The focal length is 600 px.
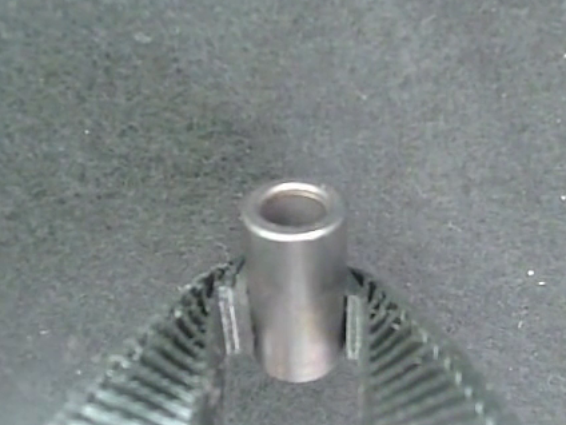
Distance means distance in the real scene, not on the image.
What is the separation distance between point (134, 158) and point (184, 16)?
0.114ft

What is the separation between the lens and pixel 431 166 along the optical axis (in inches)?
5.40

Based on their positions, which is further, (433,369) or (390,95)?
(390,95)

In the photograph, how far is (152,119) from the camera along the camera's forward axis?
0.137m

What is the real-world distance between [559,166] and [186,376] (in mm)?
94

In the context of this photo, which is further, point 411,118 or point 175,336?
point 411,118

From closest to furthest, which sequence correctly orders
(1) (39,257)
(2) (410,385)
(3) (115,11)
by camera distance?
(2) (410,385)
(3) (115,11)
(1) (39,257)

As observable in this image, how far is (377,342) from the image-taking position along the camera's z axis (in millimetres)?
103

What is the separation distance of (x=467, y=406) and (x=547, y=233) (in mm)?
69

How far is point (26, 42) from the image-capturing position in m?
0.132

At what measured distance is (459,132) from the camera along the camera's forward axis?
13.4 centimetres

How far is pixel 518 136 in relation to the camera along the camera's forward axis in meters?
0.133

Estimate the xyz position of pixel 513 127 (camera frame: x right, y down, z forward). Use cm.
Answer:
(5.1, -1.9, 13.2)

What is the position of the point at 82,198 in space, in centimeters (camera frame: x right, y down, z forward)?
(-4.8, -0.3, 14.7)

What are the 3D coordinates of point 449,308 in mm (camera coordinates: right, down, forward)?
(42, 24, 152)

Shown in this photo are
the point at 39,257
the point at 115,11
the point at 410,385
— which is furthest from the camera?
the point at 39,257

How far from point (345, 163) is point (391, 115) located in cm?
1.5

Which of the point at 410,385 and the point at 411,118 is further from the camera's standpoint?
the point at 411,118

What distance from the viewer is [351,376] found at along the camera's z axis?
16.1cm

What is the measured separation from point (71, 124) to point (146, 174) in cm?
2.0

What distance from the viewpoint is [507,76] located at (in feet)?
0.418

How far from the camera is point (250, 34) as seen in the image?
0.128m
